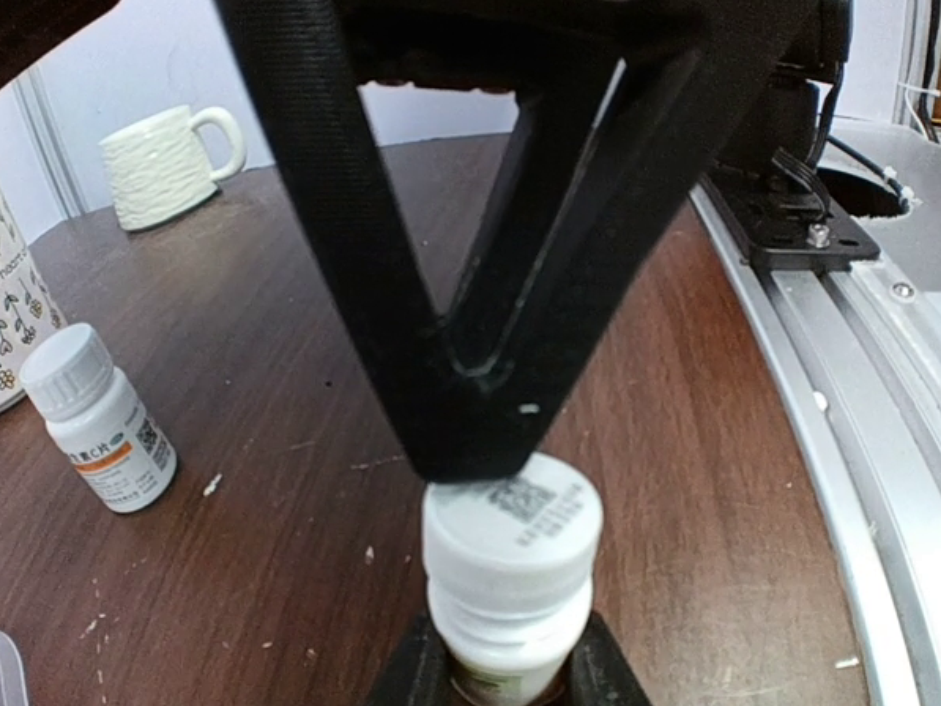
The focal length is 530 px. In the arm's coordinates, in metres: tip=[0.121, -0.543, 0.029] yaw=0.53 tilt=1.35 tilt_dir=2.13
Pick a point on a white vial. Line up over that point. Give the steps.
White vial: at (100, 424)
Where the gripper would land: (506, 637)
Offset right in the picture ≈ -0.119 m
Offset up in the picture ≈ 0.046 m
Picture right, in the arm's axes = (cos(yaw), sin(yaw)) = (cos(0.53), sin(0.53)) = (0.863, 0.506)
Picture up, in the arm's axes = (-sin(yaw), cos(yaw)) = (-0.506, 0.863)
Move = offset right × picture right + offset up × picture up = -0.119 × (0.863, 0.506) + 0.046 × (-0.506, 0.863) = (-0.126, -0.021) m
Target = tip + move = (0.121, -0.543) + (-0.126, -0.021) = (-0.005, -0.564) m
Distance to move = √((-0.126)² + (-0.021)²) = 0.128 m
Lined up before moving (within 0.02 m)? 0.128 ≥ 0.02, so no
